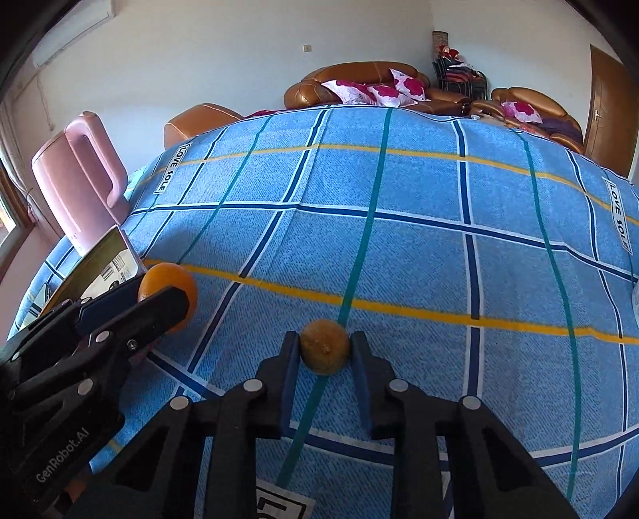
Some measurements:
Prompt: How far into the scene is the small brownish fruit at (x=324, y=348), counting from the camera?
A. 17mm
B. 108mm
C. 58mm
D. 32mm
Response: B

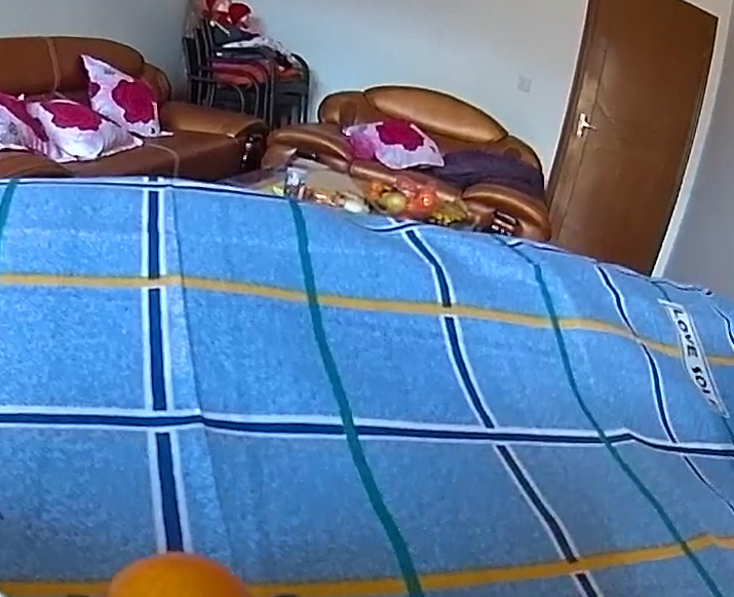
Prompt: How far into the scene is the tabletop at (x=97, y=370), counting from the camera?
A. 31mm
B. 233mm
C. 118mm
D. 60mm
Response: B

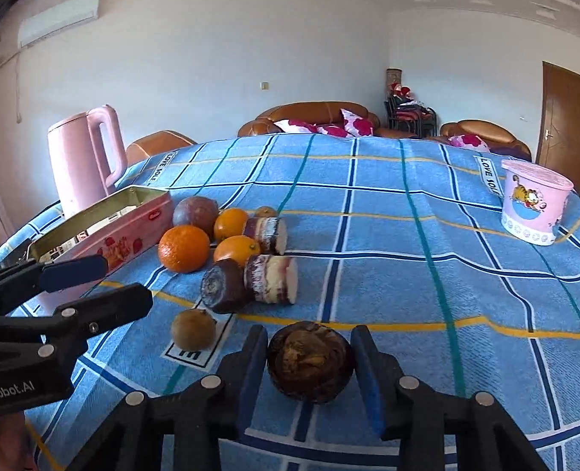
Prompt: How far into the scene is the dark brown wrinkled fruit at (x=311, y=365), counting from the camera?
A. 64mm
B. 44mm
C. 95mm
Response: C

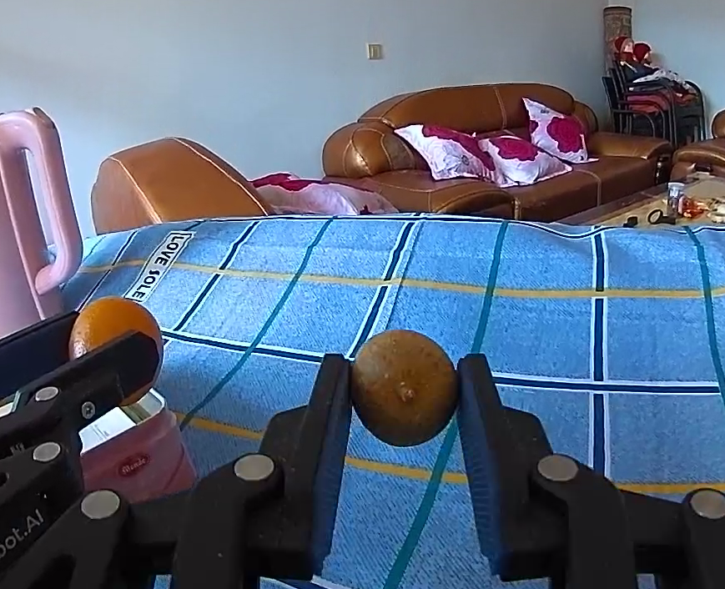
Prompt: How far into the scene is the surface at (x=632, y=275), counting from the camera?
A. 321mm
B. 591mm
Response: A

